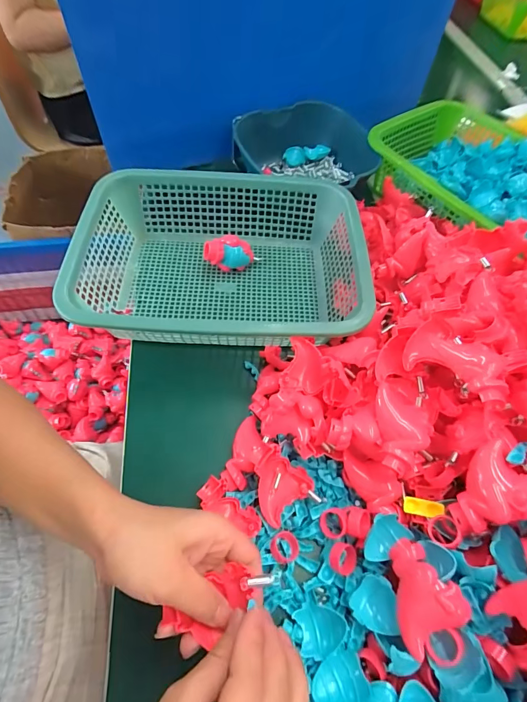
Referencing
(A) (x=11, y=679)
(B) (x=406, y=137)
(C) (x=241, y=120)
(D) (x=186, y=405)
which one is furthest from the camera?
(B) (x=406, y=137)

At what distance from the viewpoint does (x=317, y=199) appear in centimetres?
53.1

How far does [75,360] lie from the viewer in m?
0.930

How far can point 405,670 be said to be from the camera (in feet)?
0.942

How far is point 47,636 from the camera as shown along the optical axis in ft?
0.986

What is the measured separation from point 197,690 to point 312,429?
0.207 meters

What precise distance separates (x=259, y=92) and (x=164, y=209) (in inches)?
15.14

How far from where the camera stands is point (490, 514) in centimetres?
29.0

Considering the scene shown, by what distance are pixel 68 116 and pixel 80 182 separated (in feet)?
0.585

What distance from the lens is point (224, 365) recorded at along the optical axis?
0.466 metres

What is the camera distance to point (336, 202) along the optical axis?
525mm

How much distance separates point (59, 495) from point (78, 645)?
17.4cm

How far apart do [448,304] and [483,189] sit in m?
0.319

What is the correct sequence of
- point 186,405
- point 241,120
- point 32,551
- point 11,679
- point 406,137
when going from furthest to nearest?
1. point 406,137
2. point 241,120
3. point 186,405
4. point 32,551
5. point 11,679

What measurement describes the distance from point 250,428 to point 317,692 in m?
0.228

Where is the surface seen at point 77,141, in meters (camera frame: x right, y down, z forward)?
(-0.562, -0.634, 1.115)

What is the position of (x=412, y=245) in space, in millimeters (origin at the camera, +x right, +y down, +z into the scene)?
(189, -134, 469)

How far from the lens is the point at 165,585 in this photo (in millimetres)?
232

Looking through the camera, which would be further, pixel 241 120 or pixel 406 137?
pixel 406 137

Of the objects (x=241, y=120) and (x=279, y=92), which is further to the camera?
(x=279, y=92)

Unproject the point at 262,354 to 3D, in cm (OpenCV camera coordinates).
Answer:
(-0.2, 0.5, 45.4)

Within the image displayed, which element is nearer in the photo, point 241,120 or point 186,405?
point 186,405

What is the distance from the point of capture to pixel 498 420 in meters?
0.322
